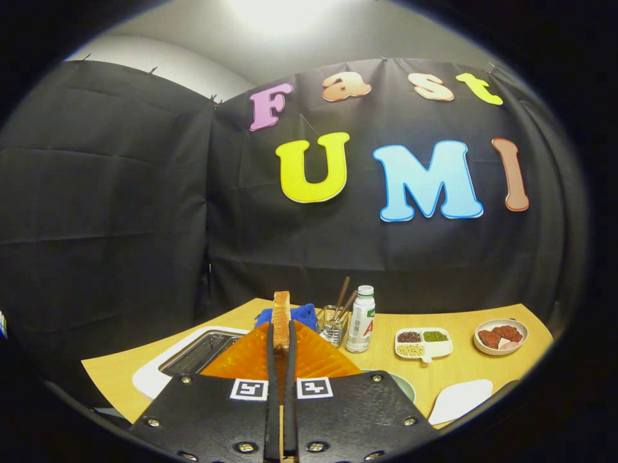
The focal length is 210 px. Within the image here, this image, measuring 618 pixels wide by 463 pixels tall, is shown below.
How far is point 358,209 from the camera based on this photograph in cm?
71.2

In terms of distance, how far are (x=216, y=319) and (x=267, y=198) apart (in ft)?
1.92

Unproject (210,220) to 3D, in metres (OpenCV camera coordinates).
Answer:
(-0.506, -0.067, 1.002)

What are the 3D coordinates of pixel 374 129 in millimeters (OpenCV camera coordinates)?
(257, -439, 681)

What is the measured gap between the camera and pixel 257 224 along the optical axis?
2.896 feet

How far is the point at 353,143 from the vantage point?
0.72 m

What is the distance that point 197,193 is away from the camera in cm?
96.6

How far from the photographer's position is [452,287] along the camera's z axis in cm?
57.0

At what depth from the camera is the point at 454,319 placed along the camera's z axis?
52.2 cm

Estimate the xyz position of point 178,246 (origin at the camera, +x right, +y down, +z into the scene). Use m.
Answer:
(-0.613, 0.078, 0.858)

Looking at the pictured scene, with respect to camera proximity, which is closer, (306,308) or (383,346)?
(383,346)

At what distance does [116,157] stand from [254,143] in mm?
647

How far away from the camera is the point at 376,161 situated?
2.240 ft

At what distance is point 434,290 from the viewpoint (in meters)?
0.60

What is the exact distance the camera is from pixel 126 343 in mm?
506

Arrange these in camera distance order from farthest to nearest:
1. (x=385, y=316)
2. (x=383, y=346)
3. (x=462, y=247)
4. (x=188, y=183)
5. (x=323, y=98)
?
1. (x=188, y=183)
2. (x=323, y=98)
3. (x=385, y=316)
4. (x=462, y=247)
5. (x=383, y=346)

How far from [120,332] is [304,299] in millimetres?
823

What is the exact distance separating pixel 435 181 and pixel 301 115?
25.12 inches

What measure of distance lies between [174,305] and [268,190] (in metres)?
0.77

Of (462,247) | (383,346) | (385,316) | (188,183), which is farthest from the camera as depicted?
(188,183)

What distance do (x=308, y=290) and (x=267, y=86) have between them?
1.23m

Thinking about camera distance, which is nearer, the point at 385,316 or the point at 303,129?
the point at 385,316

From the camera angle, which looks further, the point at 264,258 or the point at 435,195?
the point at 264,258
